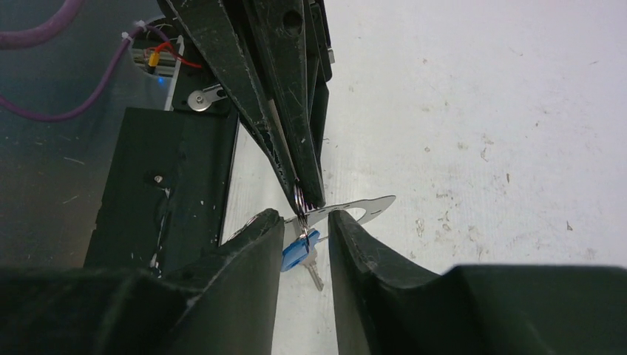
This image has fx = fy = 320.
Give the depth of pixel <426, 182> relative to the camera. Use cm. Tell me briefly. Close to 39.6 cm.
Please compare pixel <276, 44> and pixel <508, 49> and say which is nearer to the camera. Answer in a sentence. I'd say pixel <276, 44>.
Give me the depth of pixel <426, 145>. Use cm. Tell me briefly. Approximately 41.1 cm.
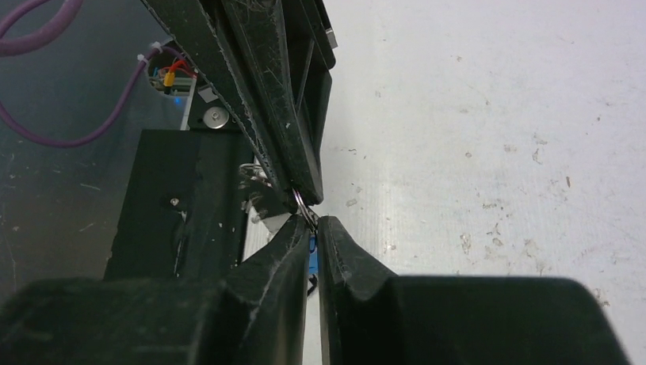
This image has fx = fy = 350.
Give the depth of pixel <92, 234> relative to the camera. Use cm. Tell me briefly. Close to 35.7 cm.
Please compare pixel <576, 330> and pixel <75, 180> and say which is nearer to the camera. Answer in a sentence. I'd say pixel <576, 330>.
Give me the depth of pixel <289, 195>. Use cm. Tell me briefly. Approximately 13.7 cm.
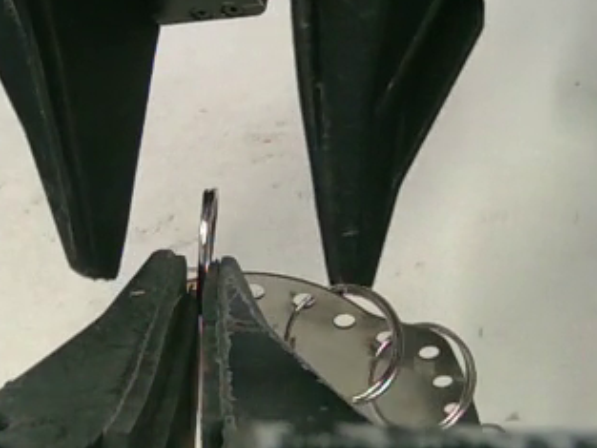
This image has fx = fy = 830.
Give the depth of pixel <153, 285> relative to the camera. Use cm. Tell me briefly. Close to 12.2 cm.
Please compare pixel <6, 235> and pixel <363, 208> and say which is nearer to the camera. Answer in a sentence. I'd say pixel <363, 208>.
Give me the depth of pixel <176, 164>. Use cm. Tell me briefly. Approximately 57.2 cm.
